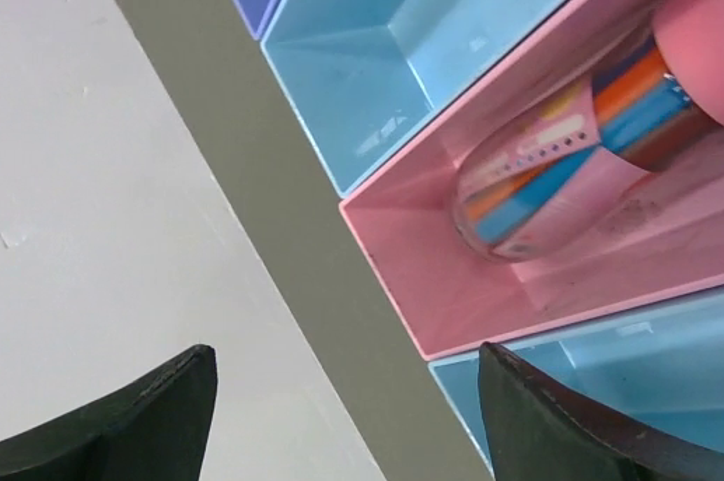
distance from fingertips to the pink bin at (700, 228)	129 millimeters.
